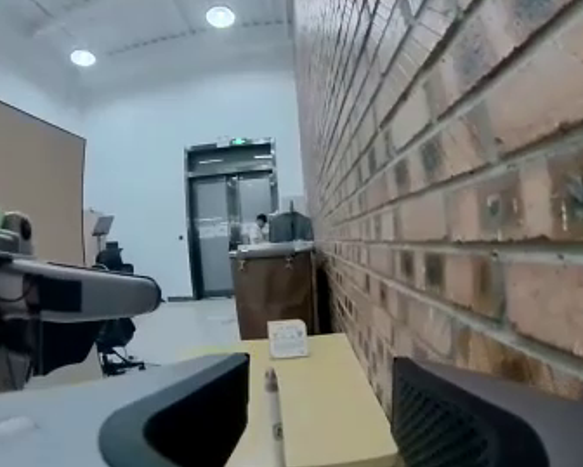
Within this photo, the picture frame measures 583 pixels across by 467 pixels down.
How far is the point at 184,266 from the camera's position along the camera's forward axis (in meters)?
5.123

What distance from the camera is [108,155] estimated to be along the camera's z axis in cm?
503.1

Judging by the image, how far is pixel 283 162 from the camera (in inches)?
197.73

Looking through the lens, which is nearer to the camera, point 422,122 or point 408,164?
point 422,122

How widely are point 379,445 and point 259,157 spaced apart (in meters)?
5.209

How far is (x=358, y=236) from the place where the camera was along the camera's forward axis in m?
0.602

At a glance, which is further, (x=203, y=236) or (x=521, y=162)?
(x=203, y=236)

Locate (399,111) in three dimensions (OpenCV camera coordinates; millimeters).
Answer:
(135, -154, 292)

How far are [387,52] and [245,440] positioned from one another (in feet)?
2.226

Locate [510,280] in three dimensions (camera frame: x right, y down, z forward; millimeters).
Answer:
(144, 32, 136)

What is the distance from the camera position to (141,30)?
170.64 inches

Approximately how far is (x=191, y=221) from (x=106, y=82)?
4010 mm

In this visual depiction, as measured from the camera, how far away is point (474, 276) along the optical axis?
17.8 cm

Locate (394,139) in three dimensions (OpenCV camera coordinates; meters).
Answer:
(0.138, -0.128, 0.323)

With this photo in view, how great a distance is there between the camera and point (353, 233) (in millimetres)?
665

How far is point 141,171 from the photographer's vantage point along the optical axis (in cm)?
506.5

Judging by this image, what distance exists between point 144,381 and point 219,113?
18.752ft

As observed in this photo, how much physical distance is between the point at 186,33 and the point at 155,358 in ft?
20.266

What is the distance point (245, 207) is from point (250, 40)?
369.6 centimetres

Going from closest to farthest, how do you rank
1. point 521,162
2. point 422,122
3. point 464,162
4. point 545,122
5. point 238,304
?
point 545,122, point 521,162, point 464,162, point 422,122, point 238,304

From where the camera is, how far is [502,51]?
0.112m

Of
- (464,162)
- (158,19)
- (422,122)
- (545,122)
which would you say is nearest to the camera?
(545,122)
